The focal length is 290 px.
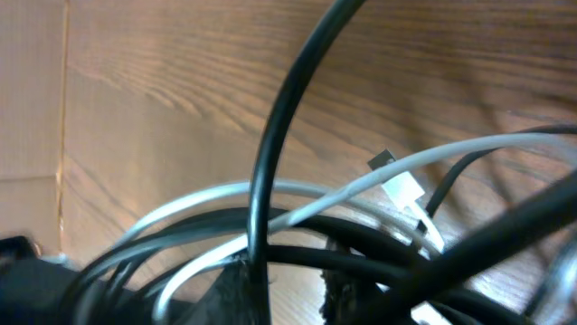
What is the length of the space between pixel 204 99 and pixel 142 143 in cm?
16.4

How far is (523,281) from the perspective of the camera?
0.164 m

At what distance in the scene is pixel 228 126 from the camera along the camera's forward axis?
31.0 cm

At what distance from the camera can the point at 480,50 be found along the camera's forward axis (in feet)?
0.556

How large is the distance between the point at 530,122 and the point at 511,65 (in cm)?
3.3

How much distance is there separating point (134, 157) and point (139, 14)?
20.9cm

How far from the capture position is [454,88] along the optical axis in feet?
0.588

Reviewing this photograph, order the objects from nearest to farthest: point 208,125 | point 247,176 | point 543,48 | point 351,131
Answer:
point 543,48
point 351,131
point 247,176
point 208,125

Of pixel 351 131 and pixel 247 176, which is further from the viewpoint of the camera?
pixel 247 176

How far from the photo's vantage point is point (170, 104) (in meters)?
0.379

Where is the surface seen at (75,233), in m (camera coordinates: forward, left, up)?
(0.658, 0.485, -0.161)

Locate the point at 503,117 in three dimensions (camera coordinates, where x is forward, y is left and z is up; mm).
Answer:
(165, -121, 26)

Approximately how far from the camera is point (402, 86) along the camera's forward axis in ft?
0.650

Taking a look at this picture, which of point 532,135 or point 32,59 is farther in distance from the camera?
point 32,59

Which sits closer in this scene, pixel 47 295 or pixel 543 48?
pixel 47 295

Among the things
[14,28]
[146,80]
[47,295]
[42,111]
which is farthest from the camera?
[42,111]

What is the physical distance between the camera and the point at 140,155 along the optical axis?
0.437m

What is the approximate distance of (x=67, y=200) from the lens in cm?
68.3

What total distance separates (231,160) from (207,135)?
0.049 metres

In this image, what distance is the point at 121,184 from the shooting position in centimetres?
48.7

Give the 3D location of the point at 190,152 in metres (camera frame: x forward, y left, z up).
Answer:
(0.356, 0.120, 0.012)

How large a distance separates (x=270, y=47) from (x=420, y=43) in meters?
0.132

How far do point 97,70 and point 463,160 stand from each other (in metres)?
0.598
